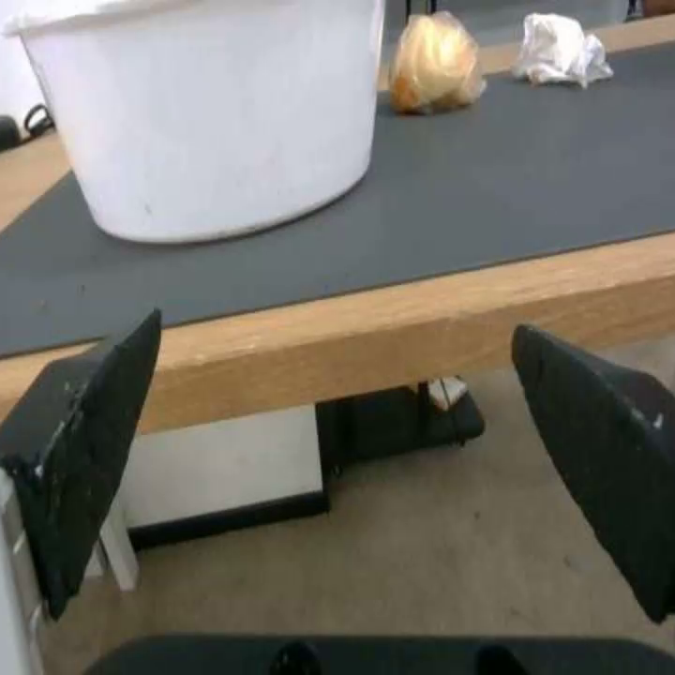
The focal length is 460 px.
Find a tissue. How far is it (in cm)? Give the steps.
Position in the image: (558, 52)
Opposite edges: (521, 47), (604, 53)
Span in pixels = sqrt((604 - 521)^2 + (53 - 47)^2) = 83 px
True span: about 7.6 cm
Depth = focal length * true span / span in pixels = 460 * 7.6 / 83 = 42.1 cm
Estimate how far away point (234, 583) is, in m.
1.001
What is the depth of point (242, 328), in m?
0.181
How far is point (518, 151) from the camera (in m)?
0.294
